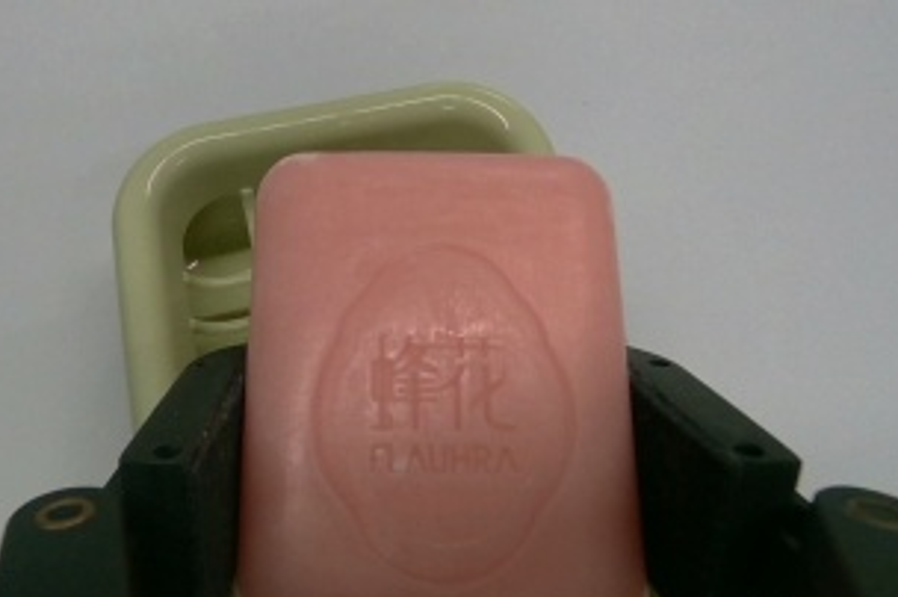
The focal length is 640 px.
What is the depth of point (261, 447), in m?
0.076
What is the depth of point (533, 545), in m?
0.071
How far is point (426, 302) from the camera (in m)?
0.075
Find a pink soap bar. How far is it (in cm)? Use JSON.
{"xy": [441, 571], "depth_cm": 7.0}
